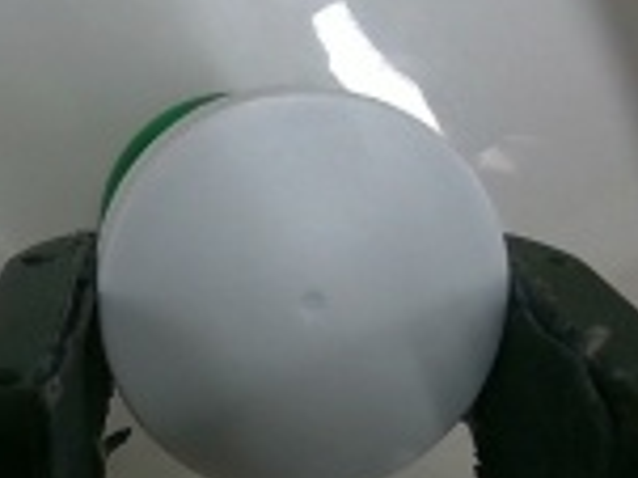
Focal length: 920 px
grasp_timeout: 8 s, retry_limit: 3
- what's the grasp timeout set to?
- 8 s
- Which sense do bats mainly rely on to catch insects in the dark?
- Most insect-eating bats rely on hearing, using echolocation to find their prey.
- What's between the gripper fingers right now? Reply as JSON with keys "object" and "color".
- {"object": "round item with a flat circular face", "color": "white with a green part"}
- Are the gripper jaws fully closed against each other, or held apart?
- The jaws are held apart, with one on each side of the frame.
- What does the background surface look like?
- Glossy, light grey, with a bright reflection
- Camera distance of the spot at <302, 293> (inches)?
- It's about 3.5 in away.
